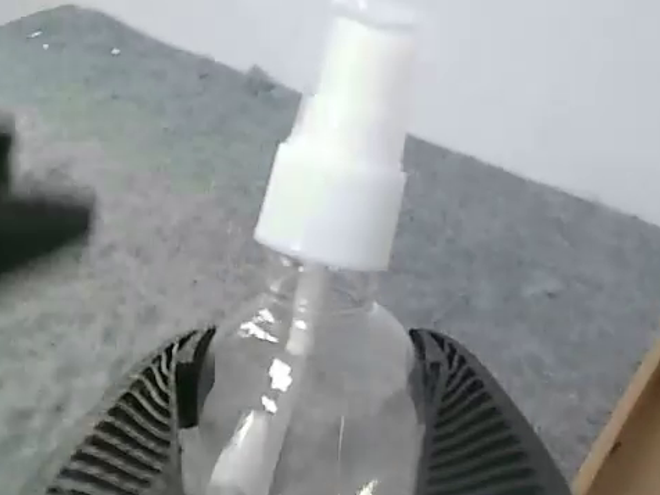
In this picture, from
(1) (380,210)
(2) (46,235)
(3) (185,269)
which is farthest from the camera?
(3) (185,269)

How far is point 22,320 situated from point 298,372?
1.076 feet

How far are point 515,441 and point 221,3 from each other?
0.655m

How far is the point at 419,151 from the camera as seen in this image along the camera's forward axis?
60.6cm

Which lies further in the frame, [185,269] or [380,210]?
[185,269]

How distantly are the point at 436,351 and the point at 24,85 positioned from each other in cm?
60.1

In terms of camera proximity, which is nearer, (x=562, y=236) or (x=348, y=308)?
(x=348, y=308)

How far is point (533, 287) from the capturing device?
1.543 feet

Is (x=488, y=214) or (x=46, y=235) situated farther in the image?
(x=488, y=214)

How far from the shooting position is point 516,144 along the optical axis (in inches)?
23.41

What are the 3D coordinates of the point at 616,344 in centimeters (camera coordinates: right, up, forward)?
(20.1, -6.8, 44.3)

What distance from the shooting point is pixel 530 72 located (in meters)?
0.553

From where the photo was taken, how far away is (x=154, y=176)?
20.11 inches

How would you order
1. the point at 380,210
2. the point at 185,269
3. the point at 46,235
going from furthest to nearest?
1. the point at 185,269
2. the point at 46,235
3. the point at 380,210

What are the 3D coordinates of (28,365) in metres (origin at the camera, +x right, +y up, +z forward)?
(-0.171, -0.067, 0.362)

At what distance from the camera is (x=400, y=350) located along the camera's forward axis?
0.120 meters

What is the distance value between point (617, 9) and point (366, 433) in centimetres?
49.4

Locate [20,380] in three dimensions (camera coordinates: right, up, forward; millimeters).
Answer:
(-171, -73, 354)

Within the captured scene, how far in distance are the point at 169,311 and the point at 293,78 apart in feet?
1.158

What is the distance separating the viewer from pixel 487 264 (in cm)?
48.5

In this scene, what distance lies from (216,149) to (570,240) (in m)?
0.313

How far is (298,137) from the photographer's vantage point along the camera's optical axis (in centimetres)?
11.4

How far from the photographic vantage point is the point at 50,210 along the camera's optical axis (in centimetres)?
17.1
